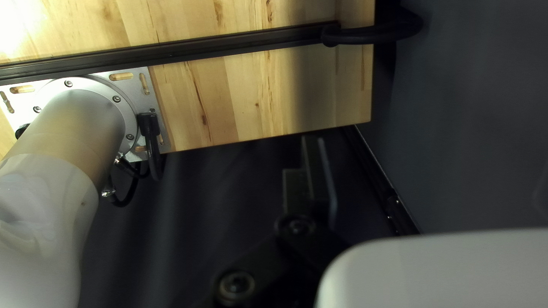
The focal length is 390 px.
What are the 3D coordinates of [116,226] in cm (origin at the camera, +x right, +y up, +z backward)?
(-29.2, -13.6, -72.2)

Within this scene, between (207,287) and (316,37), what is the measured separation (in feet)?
1.354

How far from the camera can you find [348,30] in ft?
1.433

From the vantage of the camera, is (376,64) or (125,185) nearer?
(125,185)

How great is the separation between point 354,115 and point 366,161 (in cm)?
23.6

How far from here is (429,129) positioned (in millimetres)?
534

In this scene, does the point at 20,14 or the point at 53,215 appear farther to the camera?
the point at 20,14

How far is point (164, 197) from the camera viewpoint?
767 mm

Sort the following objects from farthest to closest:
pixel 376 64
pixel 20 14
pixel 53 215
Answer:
pixel 376 64, pixel 20 14, pixel 53 215

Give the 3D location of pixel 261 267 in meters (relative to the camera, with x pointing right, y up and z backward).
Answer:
(-0.003, -0.028, -0.098)

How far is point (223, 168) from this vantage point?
2.665ft

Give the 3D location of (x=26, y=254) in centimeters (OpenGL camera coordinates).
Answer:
(-17.2, -7.0, -27.1)

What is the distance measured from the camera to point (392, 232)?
656 millimetres

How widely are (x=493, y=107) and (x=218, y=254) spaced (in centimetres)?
46.5

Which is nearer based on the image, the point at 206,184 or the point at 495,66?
the point at 495,66

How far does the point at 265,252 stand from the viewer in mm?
102

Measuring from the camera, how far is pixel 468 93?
43.7 cm

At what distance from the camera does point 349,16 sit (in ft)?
1.560

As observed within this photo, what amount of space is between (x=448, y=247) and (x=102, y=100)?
0.456 m

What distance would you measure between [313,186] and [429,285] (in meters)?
0.050

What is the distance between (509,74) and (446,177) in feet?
0.580

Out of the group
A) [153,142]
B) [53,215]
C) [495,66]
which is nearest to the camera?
[53,215]

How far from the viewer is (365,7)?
471 millimetres
